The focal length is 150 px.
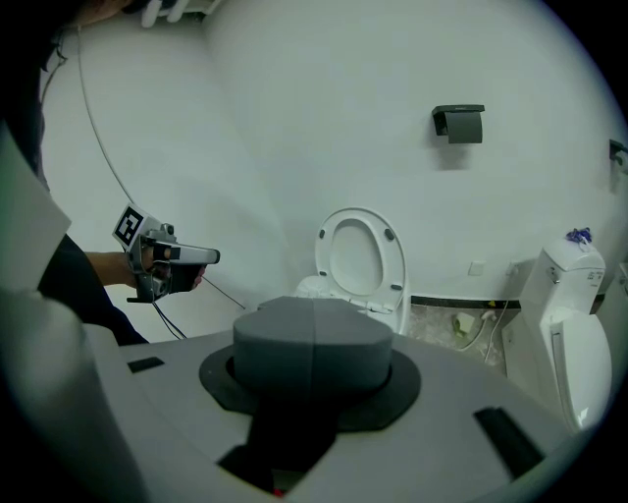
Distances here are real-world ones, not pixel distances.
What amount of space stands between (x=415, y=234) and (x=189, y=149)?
4.370 feet

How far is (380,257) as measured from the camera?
1.633 feet

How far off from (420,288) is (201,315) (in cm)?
132.4

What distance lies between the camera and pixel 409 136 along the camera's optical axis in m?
0.46

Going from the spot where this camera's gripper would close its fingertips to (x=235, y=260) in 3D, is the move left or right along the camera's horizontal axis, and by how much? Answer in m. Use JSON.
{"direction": "left", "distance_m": 0.484}

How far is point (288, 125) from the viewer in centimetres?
67.5

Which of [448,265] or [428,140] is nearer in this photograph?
[428,140]

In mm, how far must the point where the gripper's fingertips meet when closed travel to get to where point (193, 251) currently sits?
214

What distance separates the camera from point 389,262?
0.47m

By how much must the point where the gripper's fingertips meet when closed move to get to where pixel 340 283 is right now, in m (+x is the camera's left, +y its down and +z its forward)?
(-0.121, 0.095, 0.527)

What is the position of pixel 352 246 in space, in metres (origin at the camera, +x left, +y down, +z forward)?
(-0.152, -0.015, 0.569)

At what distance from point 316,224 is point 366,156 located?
51.8 centimetres

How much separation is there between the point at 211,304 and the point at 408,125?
129.4 cm

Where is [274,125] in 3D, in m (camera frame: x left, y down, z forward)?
(0.238, -0.745, 0.713)

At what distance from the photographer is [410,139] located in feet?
1.51

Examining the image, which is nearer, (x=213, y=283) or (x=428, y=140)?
(x=428, y=140)

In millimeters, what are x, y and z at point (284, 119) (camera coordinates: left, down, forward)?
(169, -737, 665)

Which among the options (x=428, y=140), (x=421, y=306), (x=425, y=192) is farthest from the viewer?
(x=421, y=306)

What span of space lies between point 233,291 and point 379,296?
816 millimetres

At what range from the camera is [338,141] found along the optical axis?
0.62 metres

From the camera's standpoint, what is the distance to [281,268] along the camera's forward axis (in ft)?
3.87

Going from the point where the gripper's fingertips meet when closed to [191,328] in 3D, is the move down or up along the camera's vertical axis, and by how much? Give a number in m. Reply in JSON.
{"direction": "down", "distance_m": 0.368}

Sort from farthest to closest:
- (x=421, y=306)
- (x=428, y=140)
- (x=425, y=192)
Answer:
(x=421, y=306) > (x=425, y=192) > (x=428, y=140)

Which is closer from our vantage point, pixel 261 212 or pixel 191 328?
pixel 191 328

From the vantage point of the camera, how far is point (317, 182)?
31.54 inches

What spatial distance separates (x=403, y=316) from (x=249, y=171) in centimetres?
123.7

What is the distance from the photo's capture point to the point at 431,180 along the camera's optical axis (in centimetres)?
50.7
